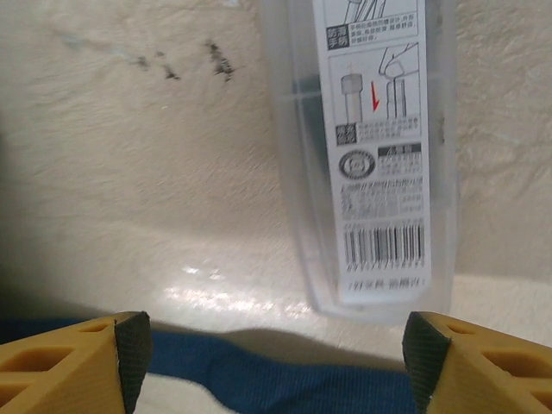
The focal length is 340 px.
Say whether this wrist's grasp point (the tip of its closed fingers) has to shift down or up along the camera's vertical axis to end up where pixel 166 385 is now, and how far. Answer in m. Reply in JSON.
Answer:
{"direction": "down", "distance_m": 0.037}

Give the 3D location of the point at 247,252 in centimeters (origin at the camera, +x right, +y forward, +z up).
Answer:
(-1.0, 11.1, -1.5)

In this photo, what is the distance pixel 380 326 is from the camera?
0.111m

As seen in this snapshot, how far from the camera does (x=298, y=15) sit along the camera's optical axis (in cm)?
8.7

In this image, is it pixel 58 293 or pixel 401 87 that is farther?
pixel 58 293

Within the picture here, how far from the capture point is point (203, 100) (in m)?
0.098

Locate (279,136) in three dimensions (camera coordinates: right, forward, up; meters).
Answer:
(0.001, 0.098, 0.020)

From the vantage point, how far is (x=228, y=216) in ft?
0.355

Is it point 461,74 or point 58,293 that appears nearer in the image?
point 461,74

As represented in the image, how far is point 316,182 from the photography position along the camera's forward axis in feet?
0.316

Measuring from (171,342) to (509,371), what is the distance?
106 mm

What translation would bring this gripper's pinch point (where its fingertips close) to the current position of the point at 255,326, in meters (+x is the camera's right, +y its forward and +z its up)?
(-0.009, 0.025, -0.007)

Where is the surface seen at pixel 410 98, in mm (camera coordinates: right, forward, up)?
(30, 75, 24)

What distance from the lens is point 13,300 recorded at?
5.25 inches

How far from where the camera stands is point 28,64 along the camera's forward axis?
0.103 m

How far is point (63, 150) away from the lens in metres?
0.110

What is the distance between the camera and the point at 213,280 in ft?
0.380

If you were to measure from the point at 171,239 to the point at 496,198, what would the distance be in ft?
0.329

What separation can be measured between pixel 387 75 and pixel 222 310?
91 millimetres

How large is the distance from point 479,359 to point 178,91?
3.92 inches

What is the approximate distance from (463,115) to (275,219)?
0.060 m

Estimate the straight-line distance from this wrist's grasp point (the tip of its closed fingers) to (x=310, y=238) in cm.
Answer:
3.0

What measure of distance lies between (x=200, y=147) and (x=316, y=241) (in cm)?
4.6

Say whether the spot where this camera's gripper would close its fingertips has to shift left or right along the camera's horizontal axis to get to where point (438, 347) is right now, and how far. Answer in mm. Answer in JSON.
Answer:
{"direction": "right", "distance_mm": 35}
